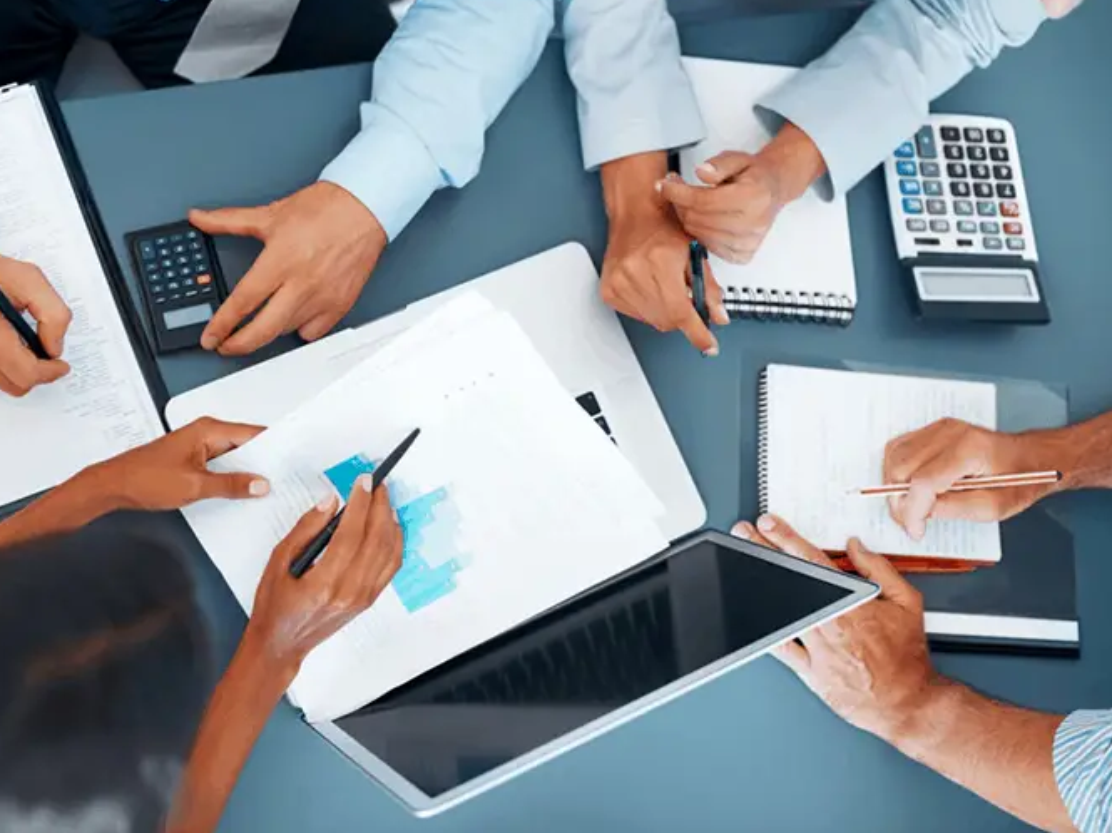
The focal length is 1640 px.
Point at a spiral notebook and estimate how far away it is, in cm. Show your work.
Pixel: (796, 233)
Edges: (713, 59), (816, 320)
Size in the image = sqrt((816 - 713)^2 + (320 - 59)^2) = 281 px
Real size ≈ 19.8 cm
Depth = focal length * real size / size in the image = 1640 * 19.8 / 281 = 115.6 cm
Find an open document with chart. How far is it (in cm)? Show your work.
Pixel: (450, 495)
Edges: (233, 589), (601, 432)
Size in the image = sqrt((601 - 233)^2 + (589 - 432)^2) = 400 px
Real size ≈ 24.7 cm
Depth = focal length * real size / size in the image = 1640 * 24.7 / 400 = 101.3 cm
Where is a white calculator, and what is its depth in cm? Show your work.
Pixel: (965, 223)
Edges: (938, 114), (990, 320)
Size in the image = sqrt((990 - 938)^2 + (320 - 114)^2) = 212 px
Real size ≈ 15.1 cm
Depth = focal length * real size / size in the image = 1640 * 15.1 / 212 = 116.8 cm
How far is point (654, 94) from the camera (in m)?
1.143
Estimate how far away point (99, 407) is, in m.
1.058
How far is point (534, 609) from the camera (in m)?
1.013
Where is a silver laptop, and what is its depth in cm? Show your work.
Pixel: (554, 333)
Edges: (173, 398), (644, 378)
Size in the image = sqrt((644 - 173)^2 + (398 - 378)^2) = 471 px
Real size ≈ 31.8 cm
Depth = focal length * real size / size in the image = 1640 * 31.8 / 471 = 110.7 cm
